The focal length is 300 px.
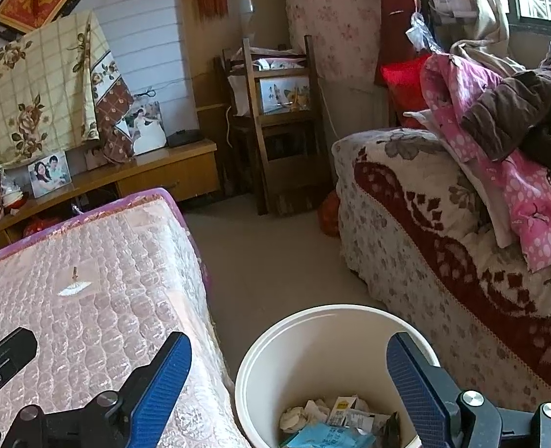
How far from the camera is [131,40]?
1.36 metres

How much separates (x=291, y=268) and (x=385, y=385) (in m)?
0.74

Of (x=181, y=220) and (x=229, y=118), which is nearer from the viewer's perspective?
(x=181, y=220)

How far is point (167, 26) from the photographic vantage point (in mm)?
1408

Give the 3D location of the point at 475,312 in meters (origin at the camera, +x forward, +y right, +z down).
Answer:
(0.439, 0.360, 0.150)

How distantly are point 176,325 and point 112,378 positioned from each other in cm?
10.1

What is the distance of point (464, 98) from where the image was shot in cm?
50.5

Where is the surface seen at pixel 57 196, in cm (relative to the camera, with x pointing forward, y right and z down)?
(124.2, -110.4, -17.2)

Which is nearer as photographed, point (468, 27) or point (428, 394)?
point (428, 394)

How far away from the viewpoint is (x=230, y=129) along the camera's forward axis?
168.1 centimetres

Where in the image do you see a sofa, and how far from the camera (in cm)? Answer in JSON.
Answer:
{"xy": [453, 262], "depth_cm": 49.6}

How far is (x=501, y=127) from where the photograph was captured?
1.407 ft

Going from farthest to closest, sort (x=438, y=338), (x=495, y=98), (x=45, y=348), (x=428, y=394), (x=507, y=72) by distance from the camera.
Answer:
1. (x=507, y=72)
2. (x=438, y=338)
3. (x=495, y=98)
4. (x=45, y=348)
5. (x=428, y=394)

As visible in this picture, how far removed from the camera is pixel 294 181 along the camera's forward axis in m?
1.48

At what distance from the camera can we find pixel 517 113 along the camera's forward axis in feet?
1.34

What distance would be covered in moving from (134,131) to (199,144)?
1.380ft

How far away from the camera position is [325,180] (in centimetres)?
153.9

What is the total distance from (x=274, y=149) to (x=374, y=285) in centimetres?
89.9
